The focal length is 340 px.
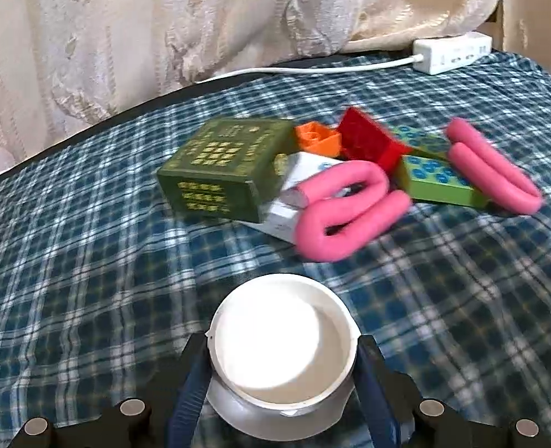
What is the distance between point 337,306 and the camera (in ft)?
0.375

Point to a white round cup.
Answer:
[281, 357]

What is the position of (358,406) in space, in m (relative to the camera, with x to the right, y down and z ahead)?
(0.034, 0.075, 0.123)

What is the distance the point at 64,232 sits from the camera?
0.248 metres

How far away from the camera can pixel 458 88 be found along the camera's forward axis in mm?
345

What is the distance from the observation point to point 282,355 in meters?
0.107

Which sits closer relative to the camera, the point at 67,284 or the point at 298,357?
the point at 298,357

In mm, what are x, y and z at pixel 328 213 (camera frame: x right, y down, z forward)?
(27, -6, 177)

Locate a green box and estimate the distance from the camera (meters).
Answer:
[224,168], 0.176 meters

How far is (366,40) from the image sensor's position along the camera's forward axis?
41.2 cm

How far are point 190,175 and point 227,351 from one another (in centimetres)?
10.5

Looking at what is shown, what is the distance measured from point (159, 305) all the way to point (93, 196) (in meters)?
0.162

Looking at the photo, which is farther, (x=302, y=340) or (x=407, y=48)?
(x=407, y=48)

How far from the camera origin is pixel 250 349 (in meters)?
0.108

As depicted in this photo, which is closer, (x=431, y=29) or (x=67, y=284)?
(x=67, y=284)

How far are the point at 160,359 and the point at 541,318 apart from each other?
7.82 inches

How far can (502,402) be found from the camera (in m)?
0.109

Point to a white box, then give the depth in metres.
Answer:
(284, 220), 0.190 metres

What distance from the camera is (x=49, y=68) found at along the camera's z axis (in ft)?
1.107

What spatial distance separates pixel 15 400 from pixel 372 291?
216 mm
